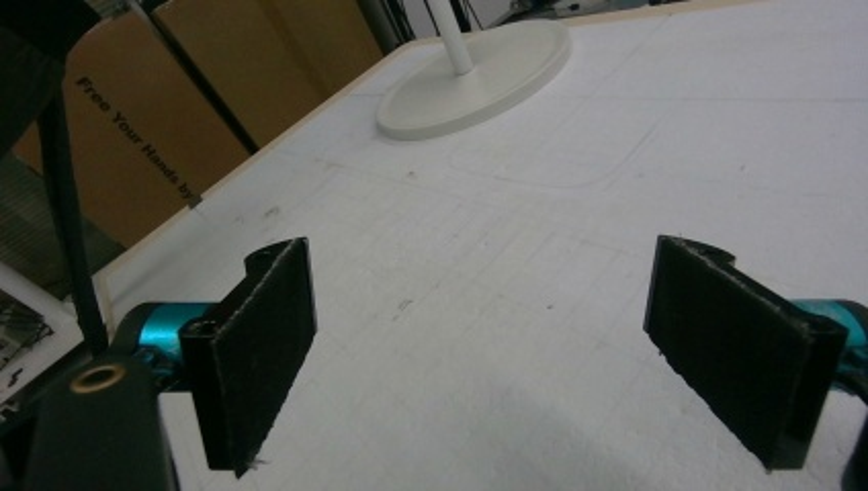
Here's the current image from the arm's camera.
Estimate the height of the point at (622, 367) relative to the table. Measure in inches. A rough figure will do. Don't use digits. Zero inches
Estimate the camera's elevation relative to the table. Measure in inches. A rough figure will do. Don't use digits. Six inches
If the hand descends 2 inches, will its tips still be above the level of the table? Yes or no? Yes
